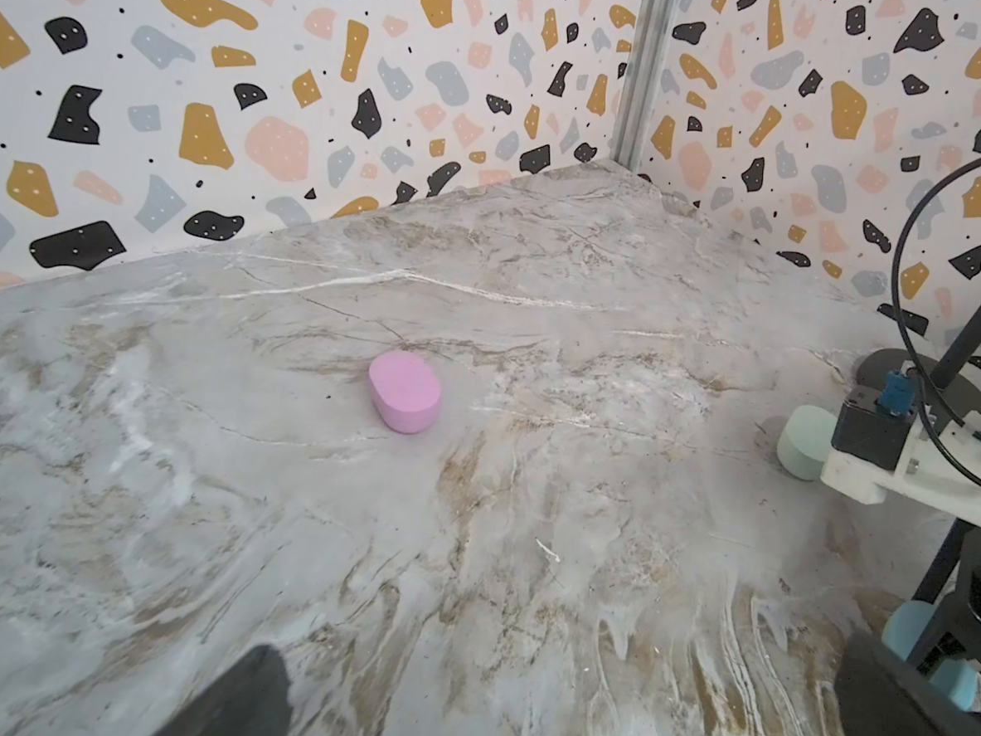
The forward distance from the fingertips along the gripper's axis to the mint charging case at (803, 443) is 10.6 inches.
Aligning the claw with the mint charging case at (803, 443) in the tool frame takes 7.0 inches right and 5.5 inches down.
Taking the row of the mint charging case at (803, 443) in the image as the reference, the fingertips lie below it.
